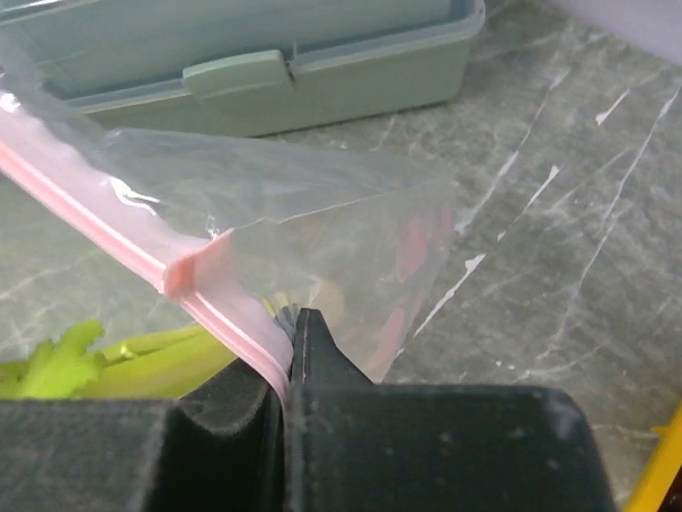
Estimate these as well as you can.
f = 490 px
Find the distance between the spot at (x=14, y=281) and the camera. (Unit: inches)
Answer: 21.1 in
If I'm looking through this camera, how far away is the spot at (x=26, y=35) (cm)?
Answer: 39.3 cm
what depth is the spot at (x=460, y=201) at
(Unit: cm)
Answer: 47.9 cm
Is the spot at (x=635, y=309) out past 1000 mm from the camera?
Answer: nope
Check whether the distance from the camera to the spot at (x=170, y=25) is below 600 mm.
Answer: yep
